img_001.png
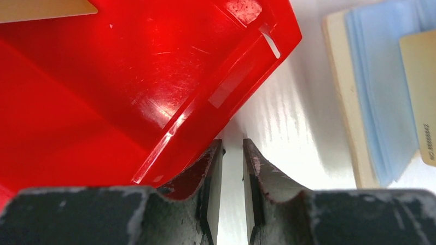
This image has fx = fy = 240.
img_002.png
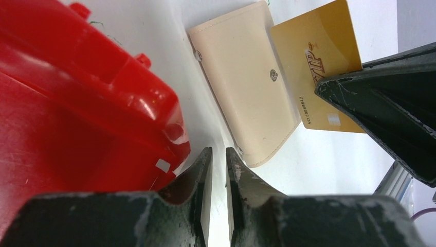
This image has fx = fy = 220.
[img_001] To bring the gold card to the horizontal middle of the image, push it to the left.
